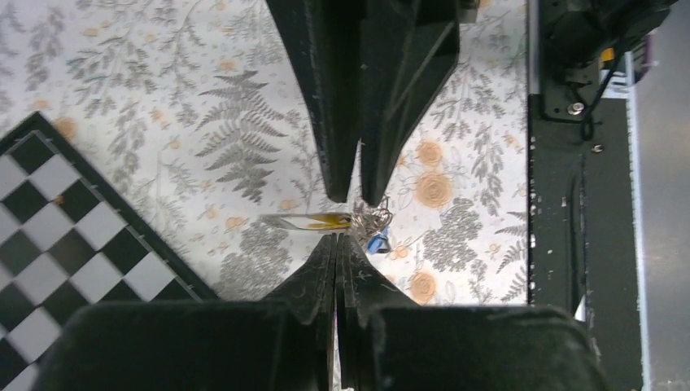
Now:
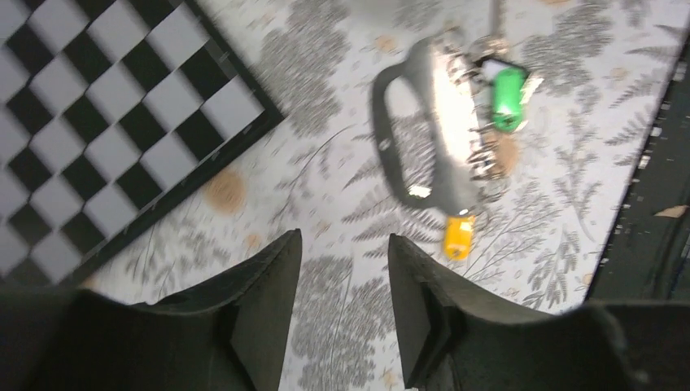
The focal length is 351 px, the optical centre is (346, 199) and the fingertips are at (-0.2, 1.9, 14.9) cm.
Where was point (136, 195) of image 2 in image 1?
out of view
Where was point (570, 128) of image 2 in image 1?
[473, 293]
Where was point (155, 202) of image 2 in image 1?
out of view
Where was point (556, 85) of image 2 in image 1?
[454, 262]
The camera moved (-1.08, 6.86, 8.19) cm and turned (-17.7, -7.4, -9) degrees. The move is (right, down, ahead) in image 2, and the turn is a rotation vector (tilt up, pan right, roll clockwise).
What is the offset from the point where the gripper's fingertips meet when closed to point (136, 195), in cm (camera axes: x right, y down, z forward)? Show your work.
Same point in image 1: out of view, so can't triangulate
Estimated depth: about 30.2 cm
Right of the camera: about -18.3 cm
Down from the camera: about -0.3 cm
Offset = (right, down, depth) - fingertips = (-18.3, -0.3, 30.2) - (-0.2, 1.9, 14.9) = (-18.1, -2.2, 15.3) cm
Between the fingers? no
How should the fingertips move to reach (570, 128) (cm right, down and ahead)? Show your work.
Same point in image 1: (473, 293)
Lens distortion: small
Corrected for the turn = (473, 293) rotated by (17.7, 7.4, 9) degrees = (512, 207)
Disparity in y = 207 - 128 = 79 px
Pixels from centre = 207 - 199 = 8 px
Depth = (focal length * move down - pixels from centre * move ahead) / disparity = (351 * 6.86 - 8 * 8.19) / 79 = (2407.86 - 65.52) / 79 = 2342.34 / 79 = 29.6 cm
Right of the camera: about 19.1 cm
Down from the camera: about -6.0 cm
Offset = (right, down, depth) - fingertips = (19.1, -6.0, 29.6) - (-0.2, 1.9, 14.9) = (19.3, -7.9, 14.7) cm
Between the fingers? no
